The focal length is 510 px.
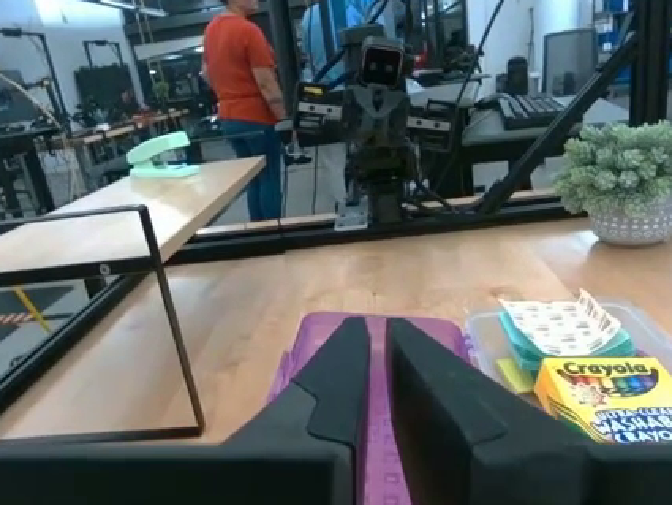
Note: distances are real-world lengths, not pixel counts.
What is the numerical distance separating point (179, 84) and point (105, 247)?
13.740 ft

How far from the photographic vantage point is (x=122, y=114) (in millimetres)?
4137

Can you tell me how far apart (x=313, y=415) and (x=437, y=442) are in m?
0.018

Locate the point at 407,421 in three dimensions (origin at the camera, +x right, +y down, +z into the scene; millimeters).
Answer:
(12, 28, 84)

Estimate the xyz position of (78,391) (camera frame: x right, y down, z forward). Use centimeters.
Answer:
(-23.8, 12.9, 46.8)

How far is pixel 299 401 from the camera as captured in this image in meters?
0.069

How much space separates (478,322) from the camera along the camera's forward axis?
429 millimetres

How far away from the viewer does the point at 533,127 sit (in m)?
1.058

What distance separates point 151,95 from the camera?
4.156 meters

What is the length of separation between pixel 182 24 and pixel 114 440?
442.8 centimetres

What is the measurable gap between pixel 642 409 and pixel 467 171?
33.58 inches

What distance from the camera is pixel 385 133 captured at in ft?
1.779

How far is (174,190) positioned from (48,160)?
351.5 cm

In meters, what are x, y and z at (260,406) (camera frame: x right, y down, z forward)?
(-0.061, 0.122, 0.408)

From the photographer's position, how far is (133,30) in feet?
13.558

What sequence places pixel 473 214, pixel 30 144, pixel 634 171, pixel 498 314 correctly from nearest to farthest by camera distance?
pixel 498 314
pixel 634 171
pixel 473 214
pixel 30 144

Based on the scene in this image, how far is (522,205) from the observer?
29.38 inches

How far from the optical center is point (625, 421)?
27.1cm

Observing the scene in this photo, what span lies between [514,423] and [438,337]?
0.368 metres

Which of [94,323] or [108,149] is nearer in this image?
[94,323]

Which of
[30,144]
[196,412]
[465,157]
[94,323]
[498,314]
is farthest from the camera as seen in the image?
[30,144]

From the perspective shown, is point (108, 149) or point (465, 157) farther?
point (108, 149)

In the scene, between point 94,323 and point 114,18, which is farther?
point 114,18
